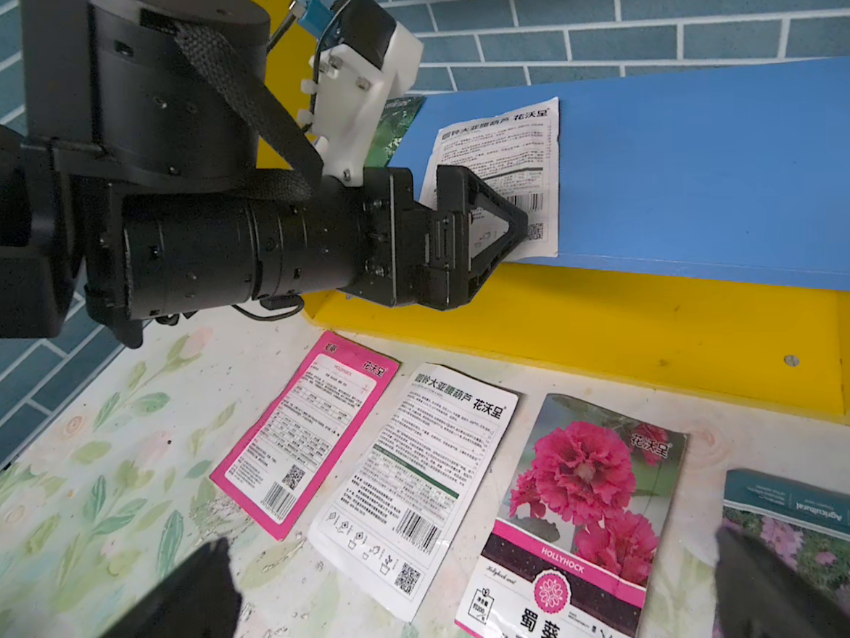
For the crimson bloom at (582, 469), the width is 73 mm.
